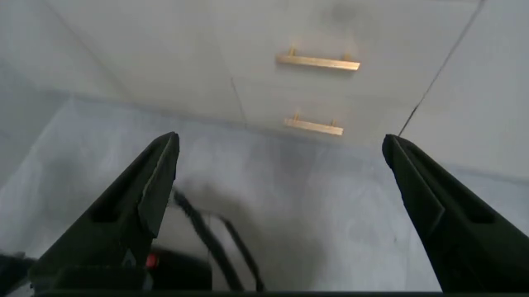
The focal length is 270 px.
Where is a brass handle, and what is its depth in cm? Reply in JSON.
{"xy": [344, 64], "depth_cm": 45.4}
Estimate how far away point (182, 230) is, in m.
0.790
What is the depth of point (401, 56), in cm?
42.4
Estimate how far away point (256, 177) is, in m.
0.828
